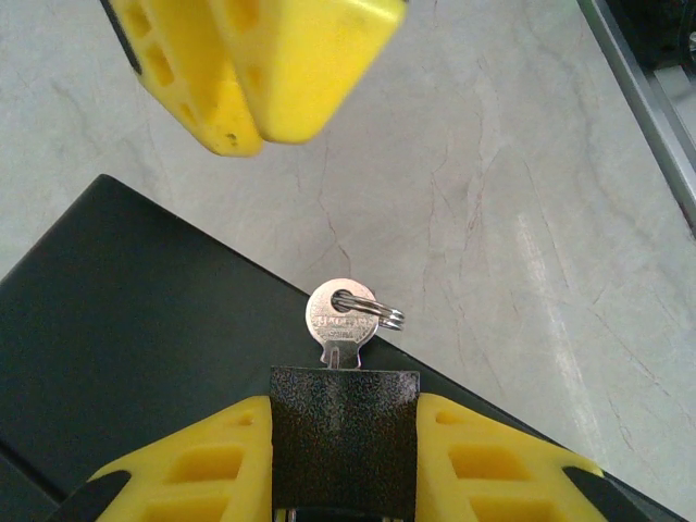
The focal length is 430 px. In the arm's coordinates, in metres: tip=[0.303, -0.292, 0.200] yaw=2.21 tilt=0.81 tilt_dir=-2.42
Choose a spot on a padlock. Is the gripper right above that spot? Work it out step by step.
Padlock: pixel (344, 426)
Where the gripper would land: (345, 423)
Offset right in the image: about 0.001 m
Offset up in the image: about -0.001 m
Image right, in the arm's axes = (cos(yaw), sin(yaw)) = (cos(2.21), sin(2.21)) = (-0.597, 0.803)
Image up, in the arm's axes = (-sin(yaw), cos(yaw)) = (-0.803, -0.597)
Move = offset right * image right + offset up * image up = 0.001 * (-0.597, 0.803) + (-0.001) * (-0.803, -0.597) = (0.000, 0.001) m
New position = tip + move = (0.303, -0.292) + (0.000, 0.001) = (0.303, -0.291) m
Length of the move = sqrt(0.000^2 + 0.001^2) = 0.001 m
Lined up (within 0.02 m)? 0.001 < 0.02, so yes
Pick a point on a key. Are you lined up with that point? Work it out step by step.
Key: pixel (338, 317)
Where the gripper would land: (345, 423)
Offset right in the image: about 0.000 m
Offset up in the image: about 0.023 m
Image right, in the arm's axes = (cos(yaw), sin(yaw)) = (cos(2.21), sin(2.21)) = (-0.597, 0.803)
Image up, in the arm's axes = (-sin(yaw), cos(yaw)) = (-0.803, -0.597)
Move = offset right * image right + offset up * image up = 0.000 * (-0.597, 0.803) + 0.023 * (-0.803, -0.597) = (-0.018, -0.014) m
New position = tip + move = (0.303, -0.292) + (-0.018, -0.014) = (0.285, -0.306) m
Length of the move = sqrt((-0.018)^2 + (-0.014)^2) = 0.023 m
Lined up (within 0.02 m)? 0.023 >= 0.02, so no
